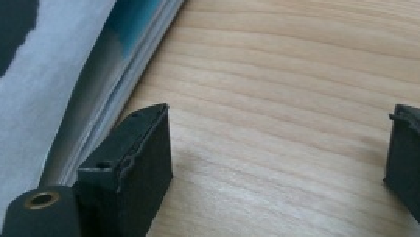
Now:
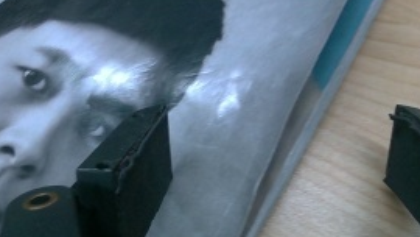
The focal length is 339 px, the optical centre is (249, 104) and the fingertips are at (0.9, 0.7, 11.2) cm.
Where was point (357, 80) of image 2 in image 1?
[177, 49]
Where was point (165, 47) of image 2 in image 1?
out of view
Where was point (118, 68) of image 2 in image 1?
out of view
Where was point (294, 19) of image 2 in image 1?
out of view
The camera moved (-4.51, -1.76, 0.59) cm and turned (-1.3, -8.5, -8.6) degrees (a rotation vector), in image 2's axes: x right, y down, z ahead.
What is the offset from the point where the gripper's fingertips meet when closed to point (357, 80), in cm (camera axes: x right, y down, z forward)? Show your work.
Same point in image 1: (177, 49)
Lens distortion: small
With the camera's turn undone = (177, 49) rotated by (1.3, 8.5, 8.6) degrees = (237, 36)
Disparity in x = 237 - 357 = -120 px
Pixels from centre = 237 - 249 = -12 px
Depth = (focal length * move right - pixels from centre * move ahead) / disparity = (339 * (-4.51) - (-12) * 0.59) / (-120) = (-1528.89 - (-7.08)) / (-120) = -1521.81 / (-120) = 12.7 cm
Right of the camera = (x - centre x) * depth / focal length = (357 - 249) * 12.7 / 339 = 4.0 cm
Down from the camera = (y - centre y) * depth / focal length = (80 - 104) * 12.7 / 339 = -0.9 cm
From the fingertips = (right, down, depth) - fingertips = (4.0, -0.9, 12.7) - (0.9, 0.7, 11.2) = (3.1, -1.6, 1.5) cm
Would the fingertips close on that exact spot? no
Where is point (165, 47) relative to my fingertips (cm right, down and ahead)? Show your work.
Same point in image 1: out of view, so can't triangulate
Depth ≈ 13.2 cm
Right of the camera = (x - centre x) * depth / focal length = (165 - 249) * 13.2 / 339 = -3.3 cm
Down from the camera = (y - centre y) * depth / focal length = (47 - 104) * 13.2 / 339 = -2.2 cm
From the fingertips = (right, down, depth) - fingertips = (-3.3, -2.2, 13.2) - (0.9, 0.7, 11.2) = (-4.2, -2.9, 2.0) cm
Would the fingertips close on that exact spot? no
